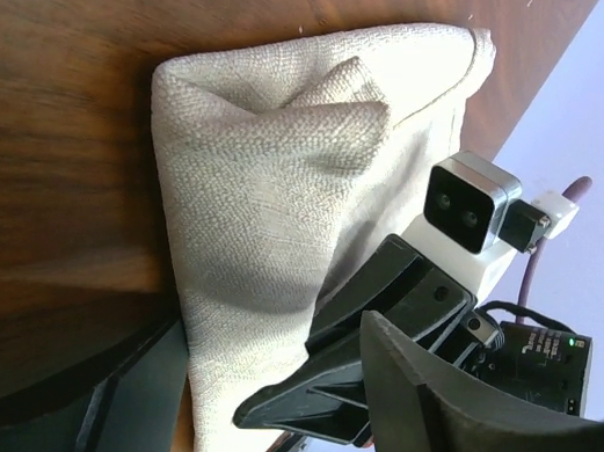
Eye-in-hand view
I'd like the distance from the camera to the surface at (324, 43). The camera is 121 millimetres from the surface at (324, 43).
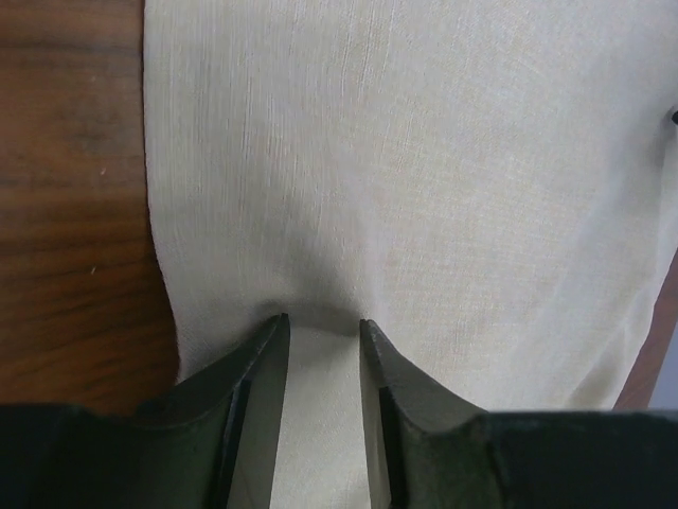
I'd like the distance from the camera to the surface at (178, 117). The camera is 113 millimetres from the surface at (178, 117).
